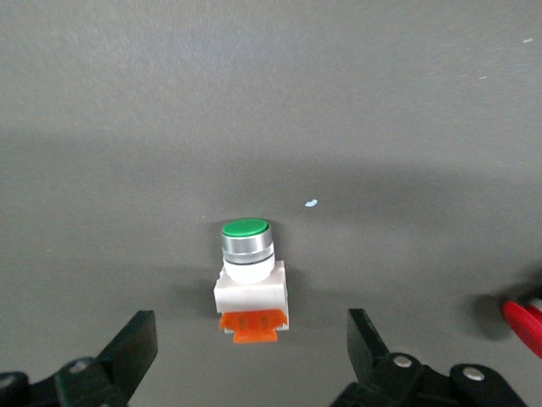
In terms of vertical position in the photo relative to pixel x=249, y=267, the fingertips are further down.
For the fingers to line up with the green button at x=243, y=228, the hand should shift 0.6 centimeters left.
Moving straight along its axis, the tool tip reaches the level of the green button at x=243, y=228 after 1.7 centimeters.
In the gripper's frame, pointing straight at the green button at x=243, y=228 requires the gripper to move up.
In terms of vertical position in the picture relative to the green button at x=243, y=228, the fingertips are further down.
